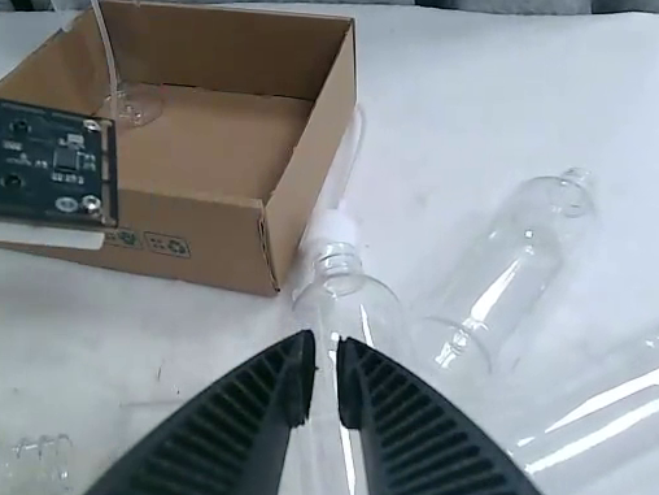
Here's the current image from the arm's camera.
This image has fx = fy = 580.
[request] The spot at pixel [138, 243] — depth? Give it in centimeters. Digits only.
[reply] 26.8
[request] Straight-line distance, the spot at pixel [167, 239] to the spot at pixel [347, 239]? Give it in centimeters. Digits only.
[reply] 7.9
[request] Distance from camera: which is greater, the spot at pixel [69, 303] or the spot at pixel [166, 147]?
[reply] spot at pixel [166, 147]
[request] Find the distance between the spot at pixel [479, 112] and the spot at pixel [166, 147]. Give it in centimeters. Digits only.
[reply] 20.4
